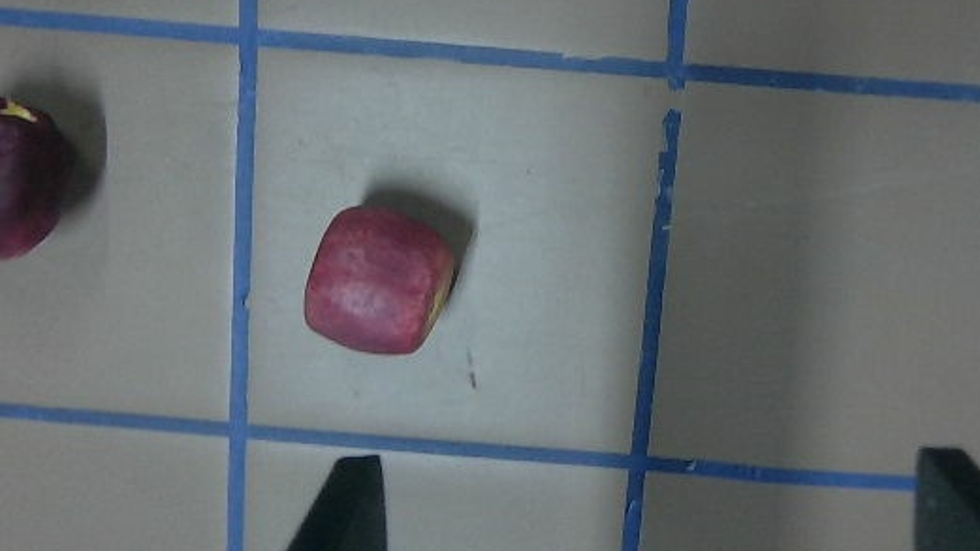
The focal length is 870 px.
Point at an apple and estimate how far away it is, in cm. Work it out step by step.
Location: (380, 275)
Edge pixels: (356, 348), (403, 215)
Span in the image = √((403 - 356)² + (348 - 215)²) = 141 px
Real span ≈ 7.2 cm
Depth = focal length · real span / span in the image = 870 · 7.2 / 141 = 44.4 cm
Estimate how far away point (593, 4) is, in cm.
47.3
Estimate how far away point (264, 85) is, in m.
0.49
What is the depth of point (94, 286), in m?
0.52
